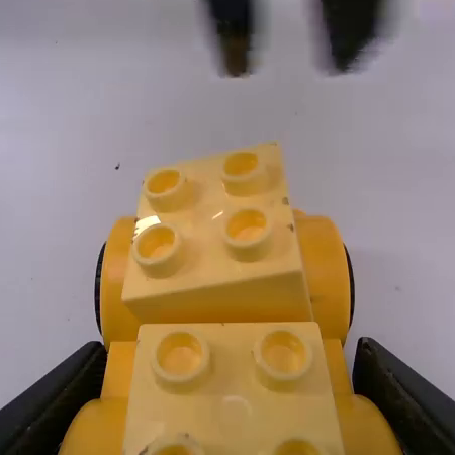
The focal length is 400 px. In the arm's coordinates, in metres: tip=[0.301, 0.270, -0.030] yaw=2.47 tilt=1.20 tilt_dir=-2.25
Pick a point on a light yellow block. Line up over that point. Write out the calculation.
Light yellow block: at (219, 388)
Going straight down, the gripper lands at: (229, 362)
Offset right in the image ≈ -0.002 m
Offset up in the image ≈ -0.017 m
Image right, in the arm's axes = (cos(yaw), sin(yaw)) = (cos(2.47), sin(2.47)) = (-0.783, 0.622)
Image up, in the arm's axes = (-sin(yaw), cos(yaw)) = (-0.622, -0.783)
Move = offset right · image right + offset up · image up = -0.002 · (-0.783, 0.622) + (-0.017) · (-0.622, -0.783) = (0.012, 0.012) m
Goal = tip + move = (0.301, 0.270) + (0.012, 0.012) = (0.313, 0.282) m
Distance to move = √(0.012² + 0.012²) = 0.017 m
Lined up already (within 0.02 m)? 0.017 < 0.02, so yes
